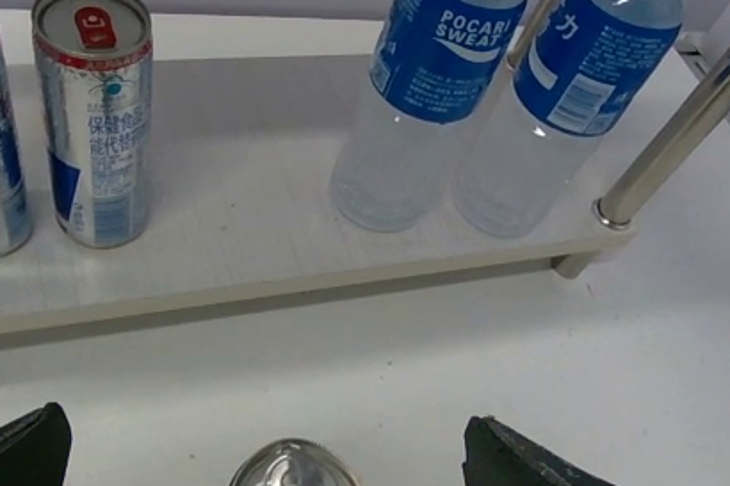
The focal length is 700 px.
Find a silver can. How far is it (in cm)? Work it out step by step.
Position in the image: (89, 25)
Endpoints: (45, 113), (150, 113)
Size in the image = 150 - 45 = 105 px
Physical size: about 4.8 cm
Distance from the camera = focal length * physical size / size in the image = 700 * 4.8 / 105 = 32.0 cm
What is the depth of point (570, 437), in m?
0.478
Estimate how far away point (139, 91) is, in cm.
31.9
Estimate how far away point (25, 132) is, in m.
0.423
